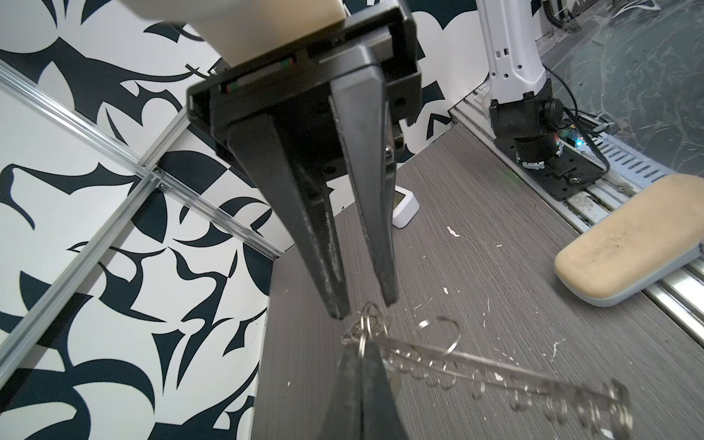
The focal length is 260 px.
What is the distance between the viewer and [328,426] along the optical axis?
61 millimetres

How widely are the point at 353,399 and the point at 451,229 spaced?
0.482 metres

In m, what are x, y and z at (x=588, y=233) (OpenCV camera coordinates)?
(0.305, 0.015, 0.322)

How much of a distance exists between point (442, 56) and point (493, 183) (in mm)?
343

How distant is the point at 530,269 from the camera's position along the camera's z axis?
381mm

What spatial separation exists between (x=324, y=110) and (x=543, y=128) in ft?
1.341

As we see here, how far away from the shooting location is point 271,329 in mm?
708

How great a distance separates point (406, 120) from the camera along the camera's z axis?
0.138 metres

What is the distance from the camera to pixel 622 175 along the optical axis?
14.30 inches

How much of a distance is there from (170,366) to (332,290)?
63.2 centimetres

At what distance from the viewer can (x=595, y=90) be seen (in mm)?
458

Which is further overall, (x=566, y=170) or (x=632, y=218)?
(x=566, y=170)

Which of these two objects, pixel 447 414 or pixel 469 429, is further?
pixel 447 414

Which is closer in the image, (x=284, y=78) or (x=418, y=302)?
(x=284, y=78)

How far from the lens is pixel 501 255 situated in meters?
0.418

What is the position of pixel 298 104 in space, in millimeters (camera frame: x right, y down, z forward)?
(-21, -44, 103)

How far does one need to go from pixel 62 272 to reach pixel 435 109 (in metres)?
0.876

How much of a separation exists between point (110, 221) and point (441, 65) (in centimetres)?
83.0

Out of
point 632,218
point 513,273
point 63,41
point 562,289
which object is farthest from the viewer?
point 63,41

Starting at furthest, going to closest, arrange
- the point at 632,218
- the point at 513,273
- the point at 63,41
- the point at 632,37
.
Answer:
the point at 63,41 > the point at 632,37 > the point at 513,273 > the point at 632,218

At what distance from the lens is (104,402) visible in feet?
1.480

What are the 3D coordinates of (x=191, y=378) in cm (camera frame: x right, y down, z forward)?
(-33.8, 31.3, 56.4)

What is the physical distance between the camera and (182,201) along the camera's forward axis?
0.757 meters
